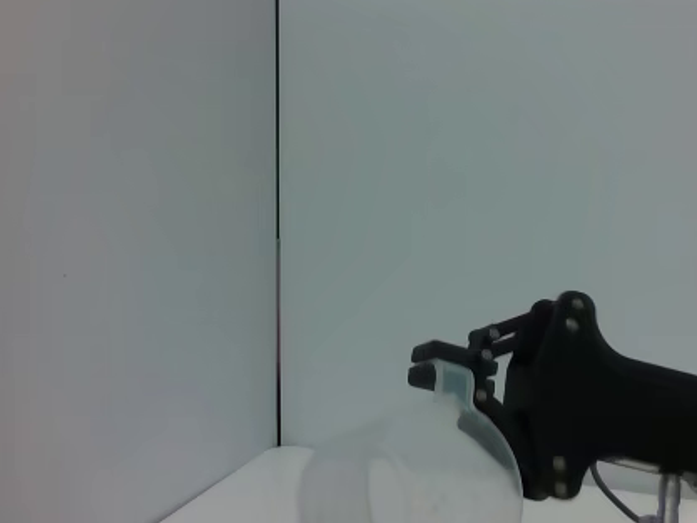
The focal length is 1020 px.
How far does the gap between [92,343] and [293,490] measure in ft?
0.859

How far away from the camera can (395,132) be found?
90.0cm

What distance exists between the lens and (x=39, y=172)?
621mm

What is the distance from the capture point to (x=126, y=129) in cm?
70.6

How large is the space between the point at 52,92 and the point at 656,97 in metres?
0.472

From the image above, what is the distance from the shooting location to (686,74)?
815mm

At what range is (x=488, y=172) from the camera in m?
0.879

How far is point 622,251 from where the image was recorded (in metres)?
0.853

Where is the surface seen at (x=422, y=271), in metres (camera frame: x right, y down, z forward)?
(0.065, 0.009, 0.913)

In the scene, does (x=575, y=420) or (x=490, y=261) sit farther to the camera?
(x=490, y=261)

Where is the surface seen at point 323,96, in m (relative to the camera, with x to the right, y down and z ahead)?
(-0.023, -0.150, 0.917)

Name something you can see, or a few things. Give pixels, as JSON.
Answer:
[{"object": "grain cup", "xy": [412, 488]}]

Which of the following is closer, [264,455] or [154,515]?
[154,515]

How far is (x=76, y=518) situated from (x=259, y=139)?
369 millimetres

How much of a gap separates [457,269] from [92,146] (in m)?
0.362

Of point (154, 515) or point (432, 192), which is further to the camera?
point (432, 192)

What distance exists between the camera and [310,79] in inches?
36.18

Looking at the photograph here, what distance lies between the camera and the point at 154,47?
0.732 m
